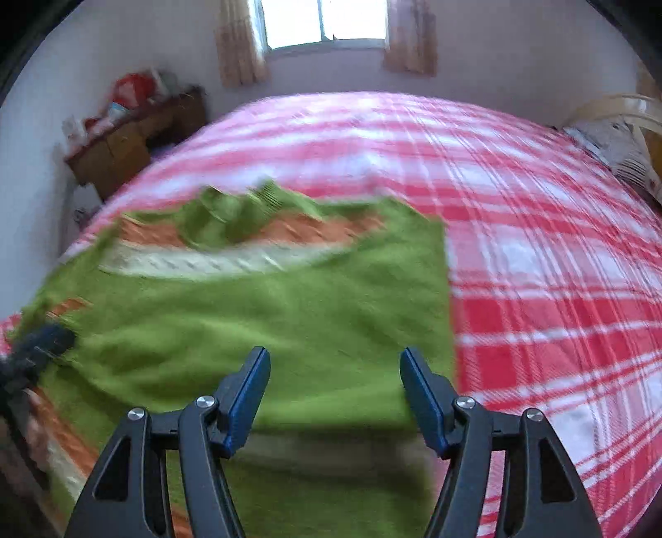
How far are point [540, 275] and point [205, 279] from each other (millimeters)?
306 millimeters

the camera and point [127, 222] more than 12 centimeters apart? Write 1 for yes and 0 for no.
1

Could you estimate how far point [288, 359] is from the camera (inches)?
5.6 inches

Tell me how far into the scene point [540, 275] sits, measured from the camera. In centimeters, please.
18.1 centimeters

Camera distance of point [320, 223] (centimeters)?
23.5 centimeters

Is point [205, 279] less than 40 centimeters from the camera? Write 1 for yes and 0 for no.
1

